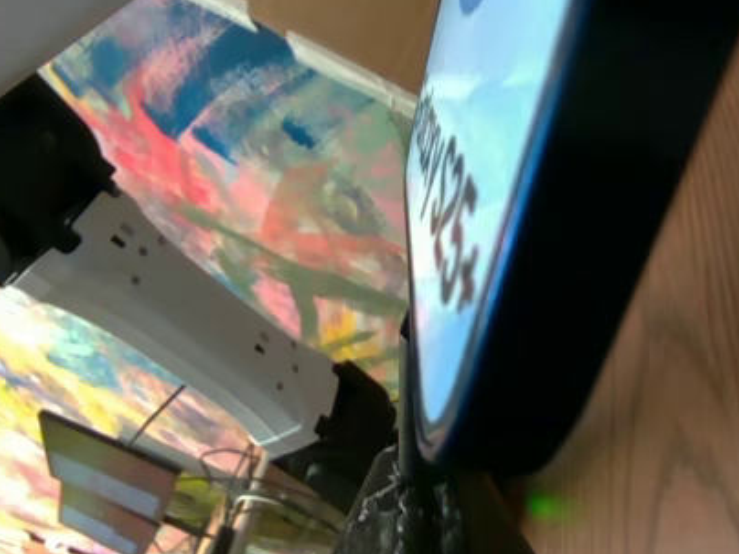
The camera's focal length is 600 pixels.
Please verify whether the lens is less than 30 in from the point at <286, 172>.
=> No.
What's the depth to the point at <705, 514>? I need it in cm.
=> 27.1 cm.
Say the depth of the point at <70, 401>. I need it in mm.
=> 1897 mm.
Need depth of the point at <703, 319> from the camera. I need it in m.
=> 0.327 m.
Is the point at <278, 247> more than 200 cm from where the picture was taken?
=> No.
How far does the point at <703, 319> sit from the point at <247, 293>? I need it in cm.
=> 108.1 cm.
